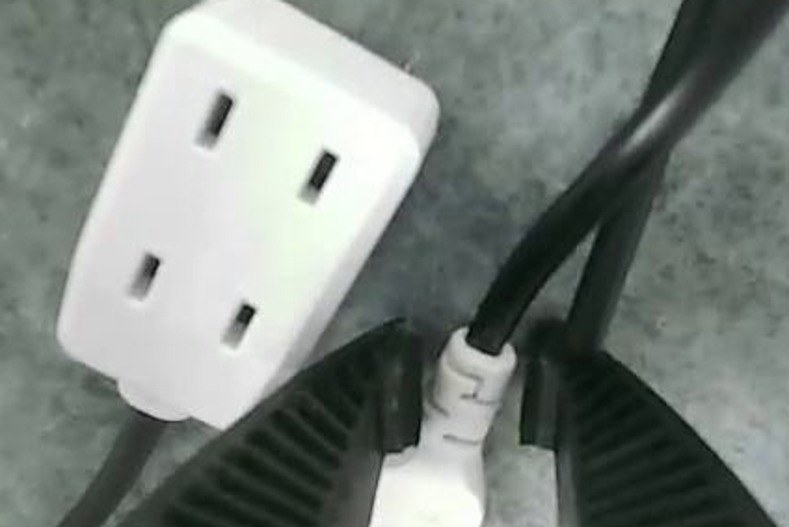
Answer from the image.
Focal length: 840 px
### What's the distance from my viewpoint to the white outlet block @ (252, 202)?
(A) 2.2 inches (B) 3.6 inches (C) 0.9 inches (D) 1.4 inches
(B)

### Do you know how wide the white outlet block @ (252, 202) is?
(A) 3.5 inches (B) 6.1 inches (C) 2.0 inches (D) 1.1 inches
(D)

